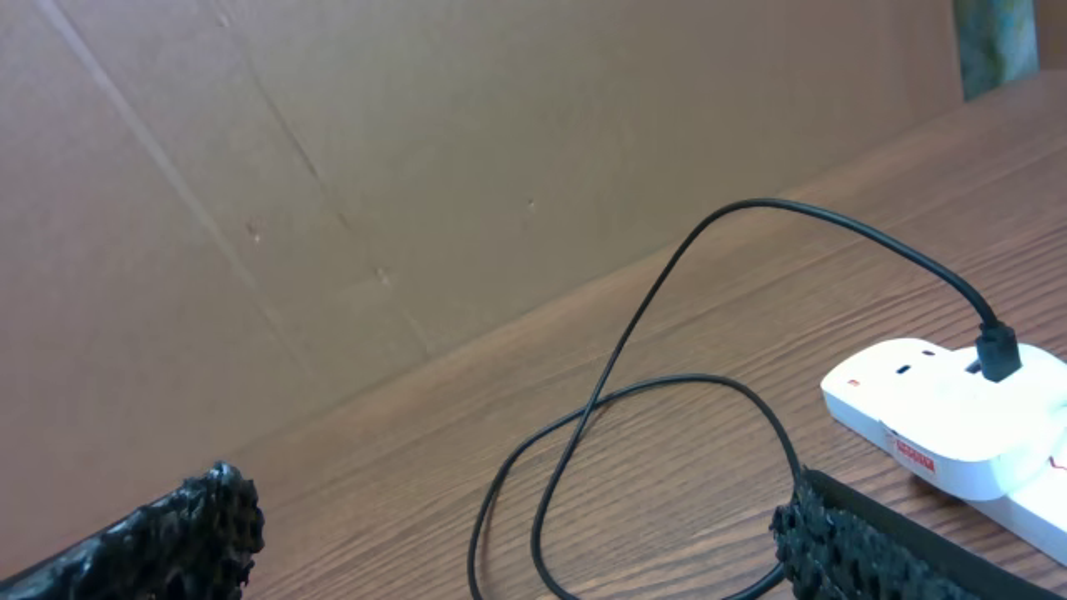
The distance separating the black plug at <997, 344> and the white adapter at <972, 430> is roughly 0.038 m.
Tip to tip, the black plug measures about 0.021 m.
